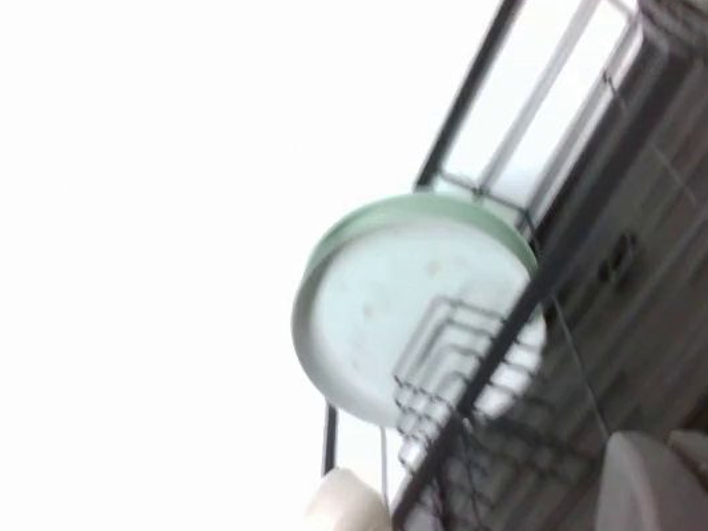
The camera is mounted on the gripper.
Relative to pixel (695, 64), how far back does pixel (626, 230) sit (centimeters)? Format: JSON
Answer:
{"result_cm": 20.5}
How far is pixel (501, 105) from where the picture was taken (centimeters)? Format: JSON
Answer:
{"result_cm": 66.3}
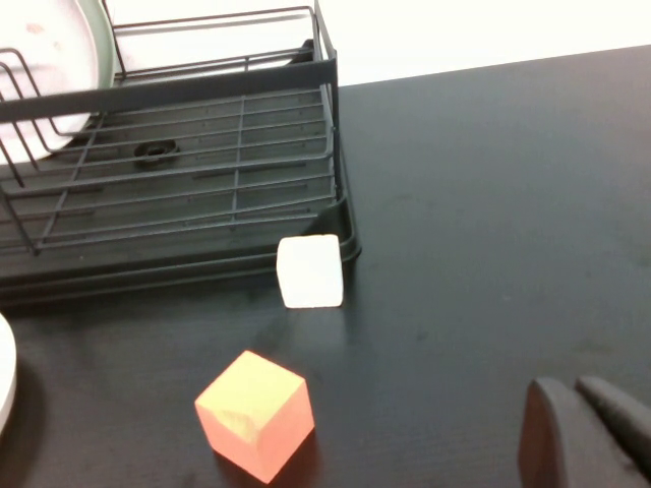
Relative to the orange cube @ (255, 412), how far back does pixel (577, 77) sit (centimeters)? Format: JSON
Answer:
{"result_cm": 30.5}
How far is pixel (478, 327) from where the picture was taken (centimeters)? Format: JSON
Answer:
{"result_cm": 34.5}
